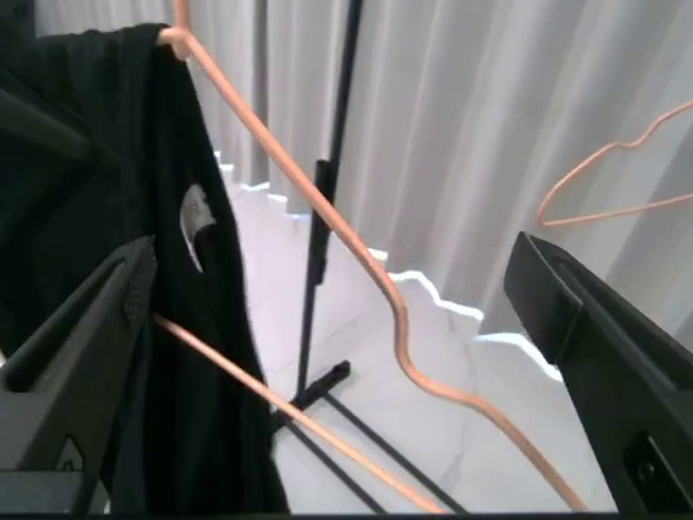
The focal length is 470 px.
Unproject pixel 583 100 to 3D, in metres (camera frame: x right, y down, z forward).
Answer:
(0.544, -0.369, 1.136)

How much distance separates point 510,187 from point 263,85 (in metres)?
1.089

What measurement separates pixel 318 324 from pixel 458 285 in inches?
19.28

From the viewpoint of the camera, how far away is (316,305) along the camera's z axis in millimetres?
1614

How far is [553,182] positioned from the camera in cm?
125.7

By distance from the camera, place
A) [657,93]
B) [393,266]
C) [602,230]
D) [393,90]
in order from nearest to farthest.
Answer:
[657,93], [602,230], [393,90], [393,266]

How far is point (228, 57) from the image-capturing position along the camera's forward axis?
1.956 metres

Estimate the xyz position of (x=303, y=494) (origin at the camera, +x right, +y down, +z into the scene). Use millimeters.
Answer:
(-104, 562, 1111)

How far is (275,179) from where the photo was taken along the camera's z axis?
205.2cm

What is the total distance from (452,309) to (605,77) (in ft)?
2.766

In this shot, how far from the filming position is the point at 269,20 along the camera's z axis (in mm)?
1702

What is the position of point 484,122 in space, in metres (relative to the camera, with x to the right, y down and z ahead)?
(0.371, -0.377, 1.321)

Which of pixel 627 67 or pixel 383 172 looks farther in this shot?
pixel 383 172

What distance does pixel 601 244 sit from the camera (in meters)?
1.248

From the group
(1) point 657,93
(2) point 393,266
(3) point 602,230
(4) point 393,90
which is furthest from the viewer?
(2) point 393,266

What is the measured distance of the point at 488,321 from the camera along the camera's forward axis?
1.572 m

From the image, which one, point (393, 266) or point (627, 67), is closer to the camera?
point (627, 67)

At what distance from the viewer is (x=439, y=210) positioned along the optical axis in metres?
1.592

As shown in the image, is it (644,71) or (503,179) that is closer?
(644,71)

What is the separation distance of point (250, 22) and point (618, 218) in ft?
4.627

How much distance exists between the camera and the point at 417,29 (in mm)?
1338

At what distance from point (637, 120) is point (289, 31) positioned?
44.56 inches

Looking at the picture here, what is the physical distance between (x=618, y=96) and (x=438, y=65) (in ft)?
1.516
